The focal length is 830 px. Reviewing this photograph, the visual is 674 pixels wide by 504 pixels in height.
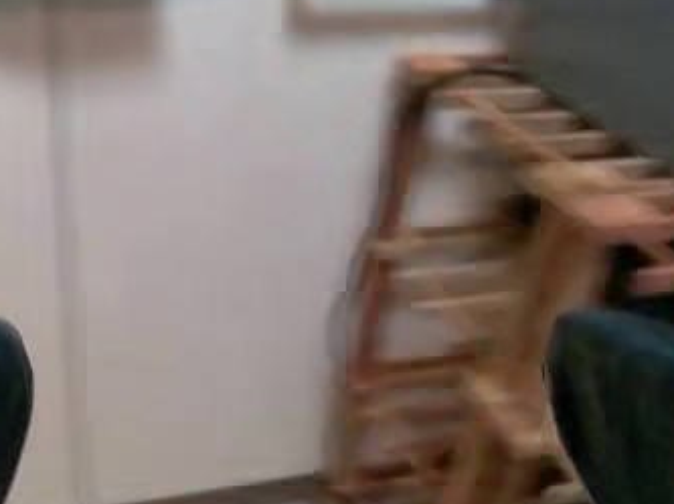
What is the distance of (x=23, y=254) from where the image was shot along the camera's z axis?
682mm

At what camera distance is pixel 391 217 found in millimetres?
783

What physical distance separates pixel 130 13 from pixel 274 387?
1.400 ft

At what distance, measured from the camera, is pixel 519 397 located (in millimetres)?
673

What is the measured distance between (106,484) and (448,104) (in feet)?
1.747

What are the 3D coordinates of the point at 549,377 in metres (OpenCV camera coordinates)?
(0.026, 0.016, 0.105)

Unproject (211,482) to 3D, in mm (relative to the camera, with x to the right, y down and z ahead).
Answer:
(-144, 263, 911)

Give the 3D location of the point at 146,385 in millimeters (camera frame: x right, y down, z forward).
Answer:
(-194, 136, 807)

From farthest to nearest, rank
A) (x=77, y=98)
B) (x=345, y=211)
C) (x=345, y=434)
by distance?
(x=345, y=434), (x=345, y=211), (x=77, y=98)

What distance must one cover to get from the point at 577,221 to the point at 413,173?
23.1 centimetres

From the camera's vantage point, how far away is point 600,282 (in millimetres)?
578

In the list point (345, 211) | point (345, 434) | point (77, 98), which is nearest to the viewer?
point (77, 98)

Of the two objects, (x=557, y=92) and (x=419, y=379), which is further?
(x=419, y=379)

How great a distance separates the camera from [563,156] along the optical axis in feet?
2.099

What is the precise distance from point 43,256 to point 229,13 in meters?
0.265

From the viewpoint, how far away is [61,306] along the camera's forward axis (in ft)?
2.379

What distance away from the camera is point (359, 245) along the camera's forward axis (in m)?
0.802

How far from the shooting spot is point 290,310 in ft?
2.678

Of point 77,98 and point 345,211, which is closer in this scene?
point 77,98

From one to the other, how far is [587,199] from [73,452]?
0.563 meters

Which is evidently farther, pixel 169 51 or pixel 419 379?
pixel 419 379

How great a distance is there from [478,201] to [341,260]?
14.5 cm

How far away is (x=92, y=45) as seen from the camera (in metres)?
0.607
